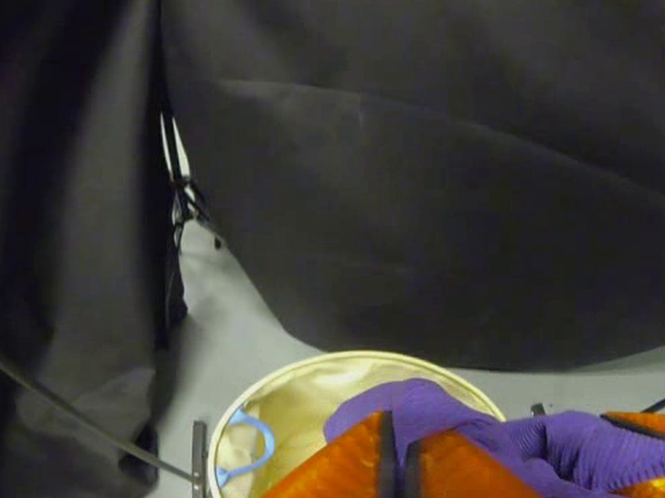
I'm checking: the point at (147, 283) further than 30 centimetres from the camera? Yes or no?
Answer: yes
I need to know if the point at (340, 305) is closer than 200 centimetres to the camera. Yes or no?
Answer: yes
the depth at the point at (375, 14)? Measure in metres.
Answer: 0.476 metres
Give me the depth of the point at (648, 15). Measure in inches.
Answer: 13.1 inches
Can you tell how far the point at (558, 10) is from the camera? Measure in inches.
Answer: 15.2 inches
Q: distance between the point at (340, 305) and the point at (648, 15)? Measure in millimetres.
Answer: 746 millimetres
